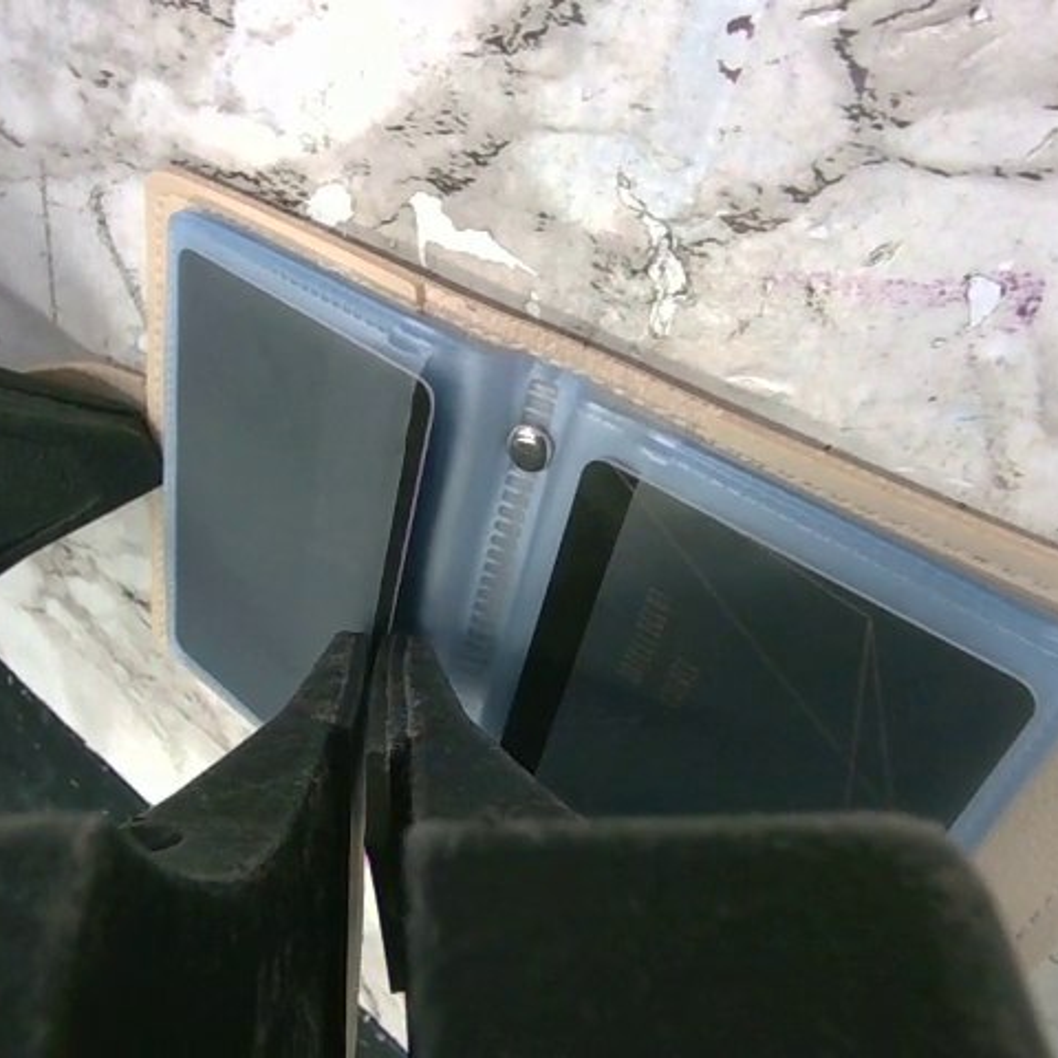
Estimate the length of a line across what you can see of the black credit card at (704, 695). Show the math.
Actual size: about 5.5 cm
Endpoints: (542, 609), (945, 823)
Size in the image = sqrt((945 - 542)^2 + (823 - 609)^2) = 456 px
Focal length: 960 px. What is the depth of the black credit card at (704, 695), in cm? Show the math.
Depth = focal length * actual size / size in the image = 960 * 5.5 / 456 = 11.6 cm
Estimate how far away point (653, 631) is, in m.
0.124
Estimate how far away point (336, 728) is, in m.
0.101
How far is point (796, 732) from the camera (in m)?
0.116
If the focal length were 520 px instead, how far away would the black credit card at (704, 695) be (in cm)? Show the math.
Depth = focal length * actual size / size in the image = 520 * 5.5 / 456 = 6.3 cm
